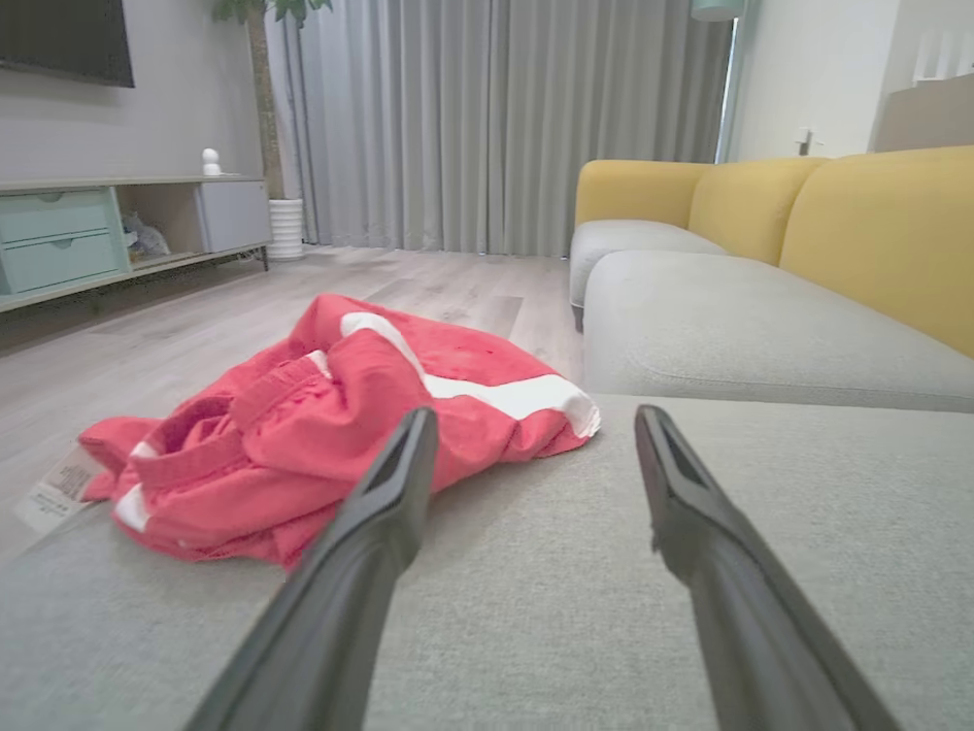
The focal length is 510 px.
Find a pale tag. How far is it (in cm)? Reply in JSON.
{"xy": [58, 489], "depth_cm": 30.2}
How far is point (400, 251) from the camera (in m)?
3.603
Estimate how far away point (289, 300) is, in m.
2.211
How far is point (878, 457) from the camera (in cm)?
37.2
